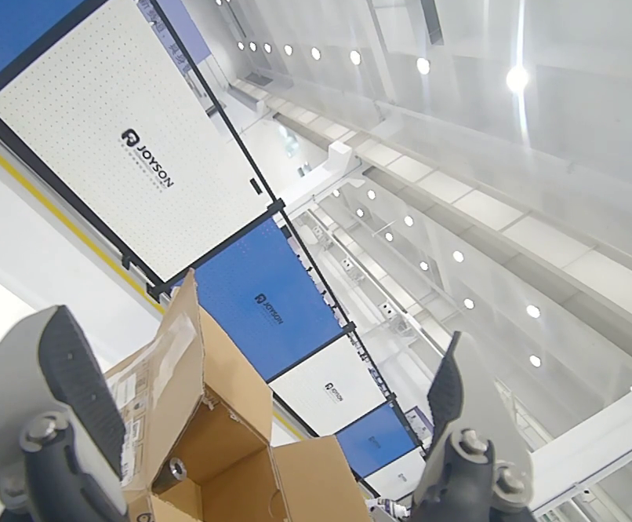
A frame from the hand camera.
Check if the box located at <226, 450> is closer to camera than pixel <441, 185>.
yes

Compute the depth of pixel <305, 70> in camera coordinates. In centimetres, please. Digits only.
905.2

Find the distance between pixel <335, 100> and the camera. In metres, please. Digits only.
8.947

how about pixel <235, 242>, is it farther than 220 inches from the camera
no

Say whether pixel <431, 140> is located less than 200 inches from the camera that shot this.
no

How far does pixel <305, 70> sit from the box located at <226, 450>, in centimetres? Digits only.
963.1

